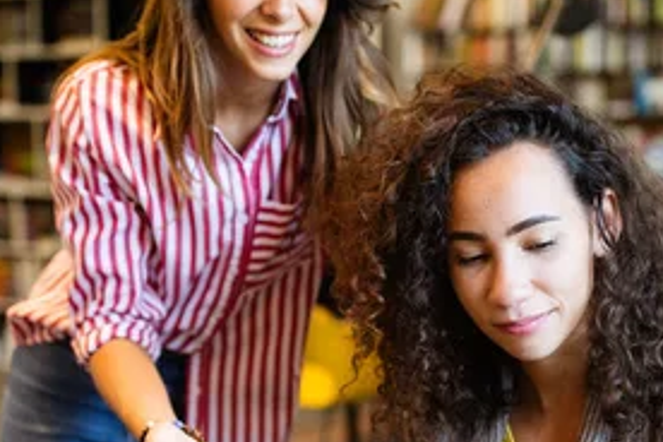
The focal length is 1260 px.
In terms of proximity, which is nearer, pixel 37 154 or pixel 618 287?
pixel 618 287

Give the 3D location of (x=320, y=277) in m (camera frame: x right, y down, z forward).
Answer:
(-0.02, 0.08, 1.85)

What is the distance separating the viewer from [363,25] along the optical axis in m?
1.71

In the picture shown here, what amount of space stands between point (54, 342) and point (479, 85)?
75cm

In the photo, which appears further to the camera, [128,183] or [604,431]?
[128,183]

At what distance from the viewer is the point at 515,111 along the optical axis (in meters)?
1.32

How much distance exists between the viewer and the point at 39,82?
7.36m

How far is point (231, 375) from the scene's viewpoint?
1.82m

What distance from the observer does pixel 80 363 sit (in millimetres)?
1715

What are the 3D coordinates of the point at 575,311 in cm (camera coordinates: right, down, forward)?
(25, 9, 127)

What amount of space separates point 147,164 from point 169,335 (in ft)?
0.87

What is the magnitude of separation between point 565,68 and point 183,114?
26.7ft

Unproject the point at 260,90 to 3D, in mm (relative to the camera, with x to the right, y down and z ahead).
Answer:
(-94, -174, 1703)

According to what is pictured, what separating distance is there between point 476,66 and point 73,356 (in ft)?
2.31

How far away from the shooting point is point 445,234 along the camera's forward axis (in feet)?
4.37

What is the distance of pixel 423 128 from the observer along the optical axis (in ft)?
4.42

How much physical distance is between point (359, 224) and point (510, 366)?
24cm

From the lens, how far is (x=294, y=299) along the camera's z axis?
1.85 m

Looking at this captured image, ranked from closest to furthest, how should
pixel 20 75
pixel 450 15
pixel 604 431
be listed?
pixel 604 431 < pixel 20 75 < pixel 450 15

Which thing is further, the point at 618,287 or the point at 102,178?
the point at 102,178

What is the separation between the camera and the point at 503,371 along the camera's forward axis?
141 cm

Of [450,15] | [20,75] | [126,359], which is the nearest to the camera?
[126,359]

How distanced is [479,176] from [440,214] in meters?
0.07
